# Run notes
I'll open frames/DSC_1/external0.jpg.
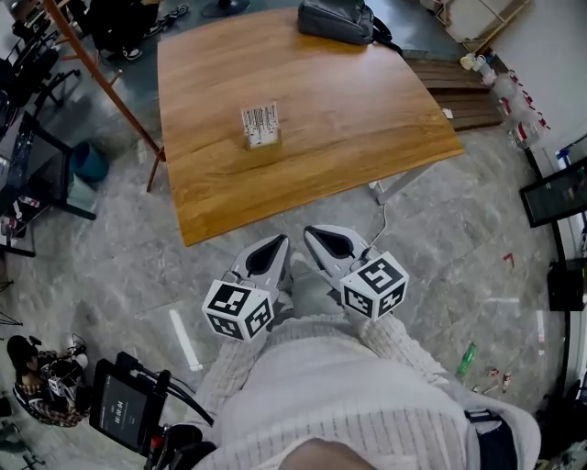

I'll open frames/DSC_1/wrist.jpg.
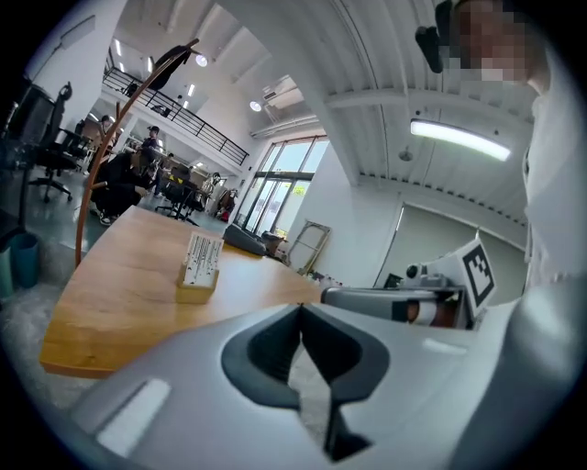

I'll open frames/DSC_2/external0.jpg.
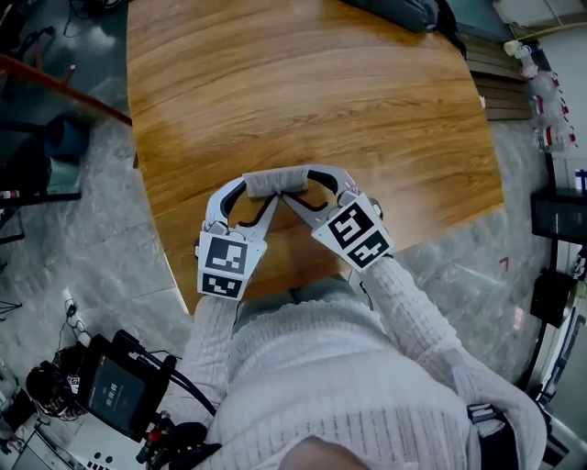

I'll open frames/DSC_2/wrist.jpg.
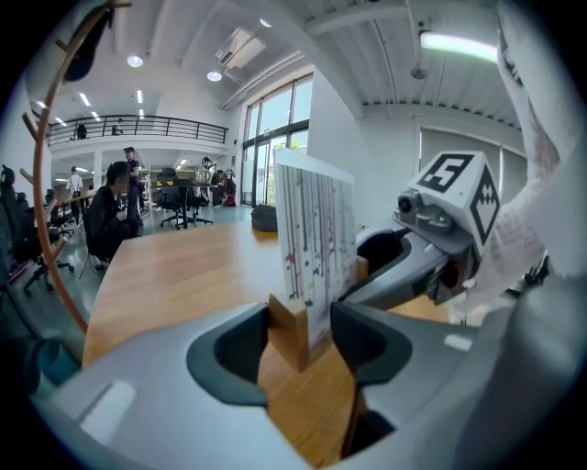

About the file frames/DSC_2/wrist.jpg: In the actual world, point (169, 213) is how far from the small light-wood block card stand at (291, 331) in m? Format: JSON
{"answer_m": 3.88}

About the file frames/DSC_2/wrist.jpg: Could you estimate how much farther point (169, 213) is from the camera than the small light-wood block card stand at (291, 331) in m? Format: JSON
{"answer_m": 2.46}

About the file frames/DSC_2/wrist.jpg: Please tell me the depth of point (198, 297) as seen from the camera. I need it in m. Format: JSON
{"answer_m": 0.22}

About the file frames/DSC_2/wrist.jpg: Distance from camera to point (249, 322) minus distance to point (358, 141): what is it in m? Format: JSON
{"answer_m": -2.29}

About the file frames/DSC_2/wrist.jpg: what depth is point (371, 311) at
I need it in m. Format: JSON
{"answer_m": 0.07}

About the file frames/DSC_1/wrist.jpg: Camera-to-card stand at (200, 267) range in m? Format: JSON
{"answer_m": 0.33}

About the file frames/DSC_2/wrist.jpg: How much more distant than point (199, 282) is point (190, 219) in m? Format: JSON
{"answer_m": 1.97}

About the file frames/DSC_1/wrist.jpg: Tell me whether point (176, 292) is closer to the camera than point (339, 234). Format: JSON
{"answer": true}

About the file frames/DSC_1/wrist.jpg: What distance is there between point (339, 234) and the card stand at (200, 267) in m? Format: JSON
{"answer_m": 2.98}

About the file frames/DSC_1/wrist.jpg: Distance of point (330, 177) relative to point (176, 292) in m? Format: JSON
{"answer_m": 3.85}

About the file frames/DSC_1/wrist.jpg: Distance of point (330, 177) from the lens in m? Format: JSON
{"answer_m": 3.51}

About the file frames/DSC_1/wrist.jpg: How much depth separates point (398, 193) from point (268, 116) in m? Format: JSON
{"answer_m": 2.68}

